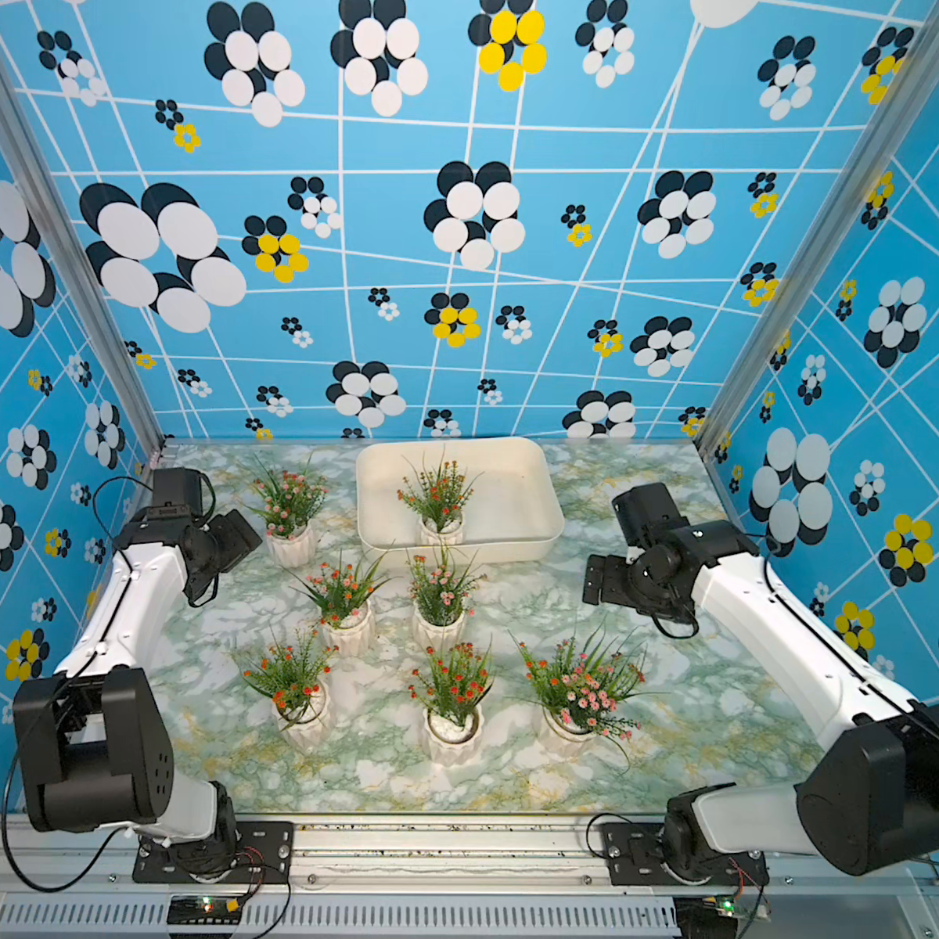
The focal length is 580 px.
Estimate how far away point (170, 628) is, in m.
0.968
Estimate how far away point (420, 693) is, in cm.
76.9
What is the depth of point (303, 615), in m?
0.979
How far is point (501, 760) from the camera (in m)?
0.829
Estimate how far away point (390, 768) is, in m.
0.824
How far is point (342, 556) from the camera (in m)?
1.055
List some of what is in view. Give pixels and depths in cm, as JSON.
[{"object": "middle centre potted gypsophila", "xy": [440, 587], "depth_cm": 86.2}, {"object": "front left potted gypsophila", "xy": [294, 678], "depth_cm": 78.8}, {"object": "front right pink potted gypsophila", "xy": [585, 692], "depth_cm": 73.4}, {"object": "middle left potted gypsophila", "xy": [343, 593], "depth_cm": 84.9}, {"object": "front centre potted gypsophila", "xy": [454, 688], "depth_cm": 74.0}]
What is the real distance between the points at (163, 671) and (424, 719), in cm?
43.2
